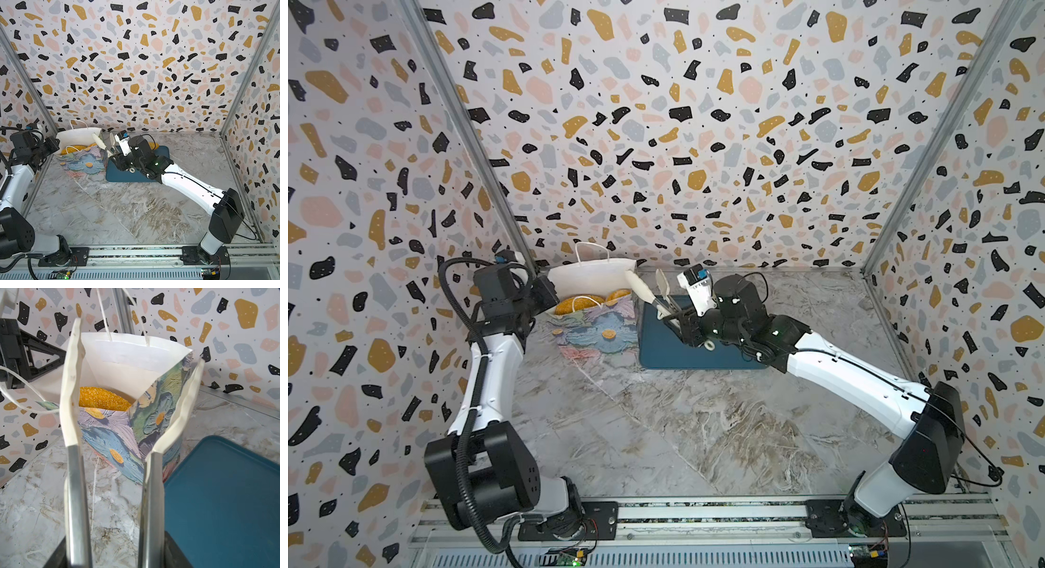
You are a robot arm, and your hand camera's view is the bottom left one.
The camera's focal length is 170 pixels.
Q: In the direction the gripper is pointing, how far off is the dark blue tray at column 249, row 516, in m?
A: Roughly 0.162 m
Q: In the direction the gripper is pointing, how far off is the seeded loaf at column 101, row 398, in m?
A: Roughly 0.257 m
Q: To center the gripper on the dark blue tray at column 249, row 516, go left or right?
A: Right
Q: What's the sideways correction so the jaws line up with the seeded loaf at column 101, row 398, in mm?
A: Left: 25 mm
